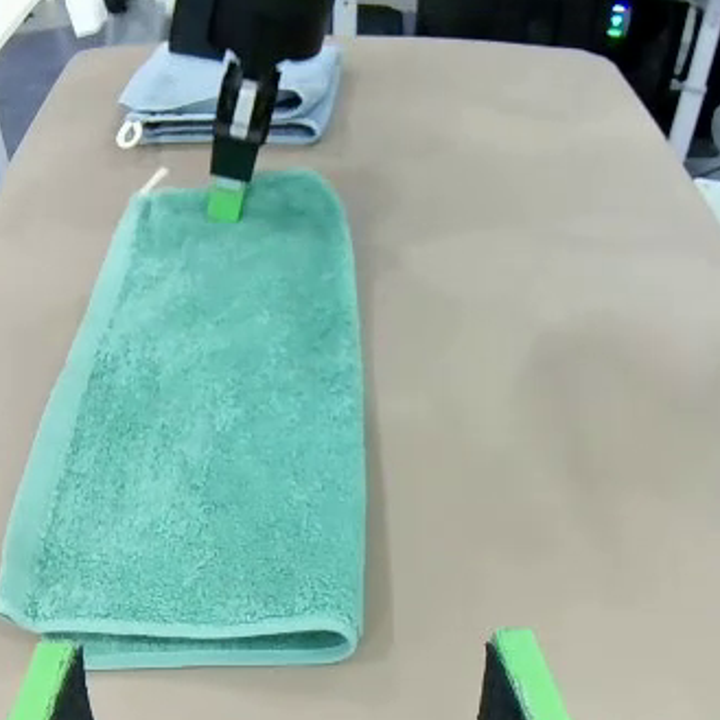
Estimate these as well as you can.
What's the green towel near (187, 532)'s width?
18.2 cm

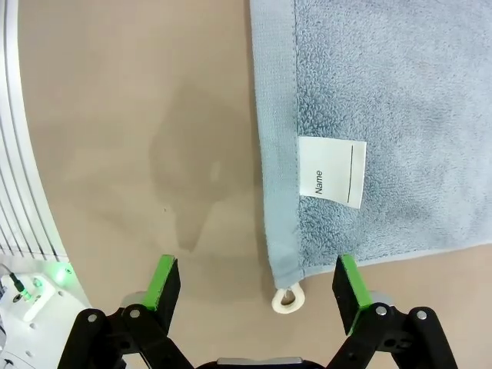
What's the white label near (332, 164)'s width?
3.1 cm

